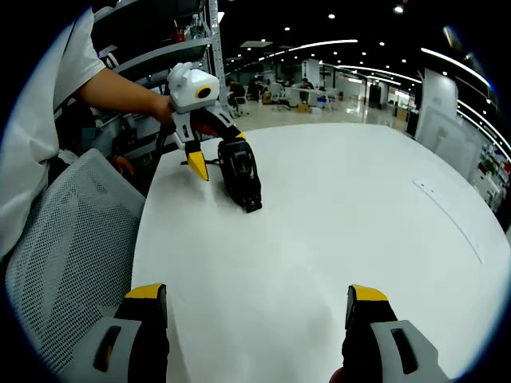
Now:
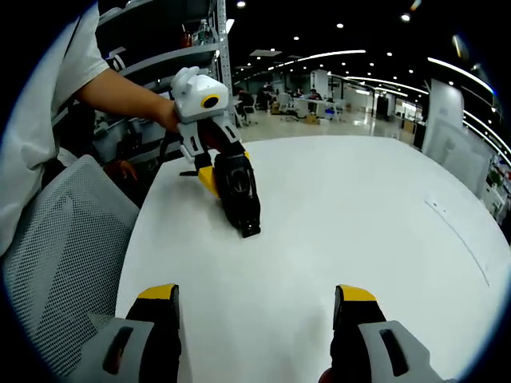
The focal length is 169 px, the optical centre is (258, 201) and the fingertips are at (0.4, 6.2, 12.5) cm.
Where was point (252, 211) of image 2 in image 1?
[254, 189]
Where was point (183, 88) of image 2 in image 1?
[178, 82]
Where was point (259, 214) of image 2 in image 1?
[259, 192]
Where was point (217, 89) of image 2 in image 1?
[210, 81]
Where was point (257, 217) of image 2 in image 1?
[258, 194]
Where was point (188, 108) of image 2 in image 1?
[183, 98]
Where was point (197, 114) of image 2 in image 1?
[192, 104]
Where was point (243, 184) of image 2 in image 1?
[246, 166]
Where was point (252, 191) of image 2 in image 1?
[253, 171]
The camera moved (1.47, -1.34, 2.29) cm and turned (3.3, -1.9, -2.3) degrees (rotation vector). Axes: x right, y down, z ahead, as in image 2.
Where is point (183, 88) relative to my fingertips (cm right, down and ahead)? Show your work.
In image 1: (178, 82)
Lens distortion: too large to triangulate
Depth by eye ~ 18.8 cm
Right of the camera ~ -10.9 cm
Down from the camera ~ -16.4 cm
Offset = (right, down, depth) - fingertips = (-10.9, -16.4, 18.8) - (0.4, 6.2, 12.5) = (-11.3, -22.6, 6.3) cm
Would closing now pinch that exact spot? no
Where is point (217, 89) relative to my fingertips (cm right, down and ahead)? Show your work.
In image 1: (210, 81)
Lens distortion: too large to triangulate
Depth by eye ~ 19.9 cm
Right of the camera ~ -5.9 cm
Down from the camera ~ -16.0 cm
Offset = (right, down, depth) - fingertips = (-5.9, -16.0, 19.9) - (0.4, 6.2, 12.5) = (-6.3, -22.2, 7.4) cm
Would closing now pinch that exact spot? no
